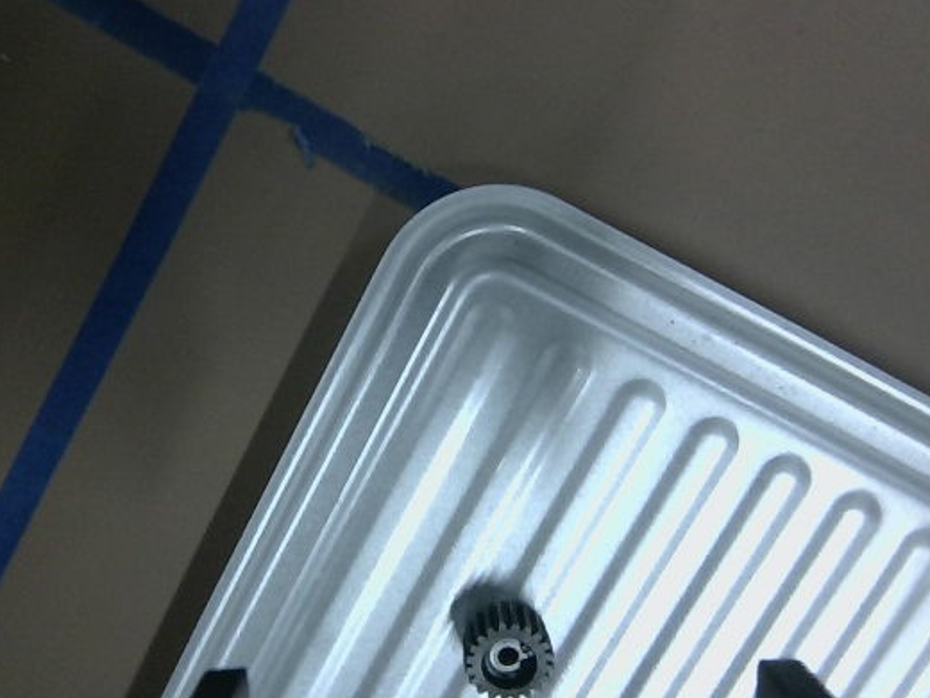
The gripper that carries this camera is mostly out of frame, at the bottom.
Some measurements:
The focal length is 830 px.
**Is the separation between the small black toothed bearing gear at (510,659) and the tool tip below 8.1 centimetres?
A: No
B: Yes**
B

